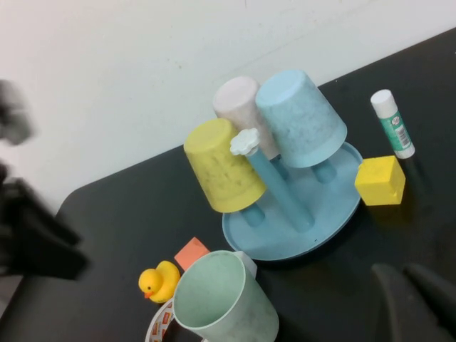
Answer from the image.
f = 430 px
Does a 90 millimetres opening suffice to grasp the yellow cube seen at (x=380, y=178) across its width? Reply YES or NO. Answer: YES.
need distance the glue stick seen at (x=382, y=100) to the cup seen at (x=222, y=304)
Use millimeters. Number only. Answer: 243
Tell me the distance from the camera to the cup seen at (x=222, y=304). Use millimeters. Number only. Answer: 399
